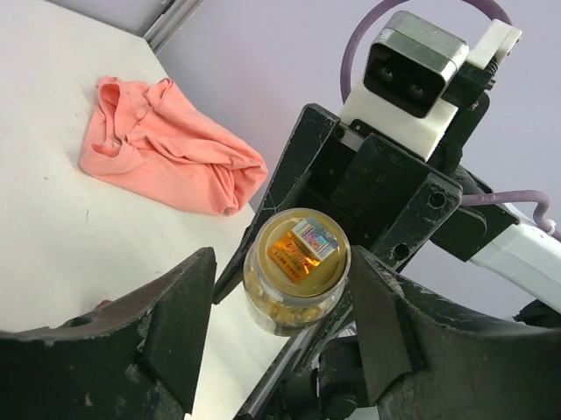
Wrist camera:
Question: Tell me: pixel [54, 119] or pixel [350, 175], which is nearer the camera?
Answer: pixel [350, 175]

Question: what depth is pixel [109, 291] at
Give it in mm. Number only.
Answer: 380

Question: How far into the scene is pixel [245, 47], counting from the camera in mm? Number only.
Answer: 746

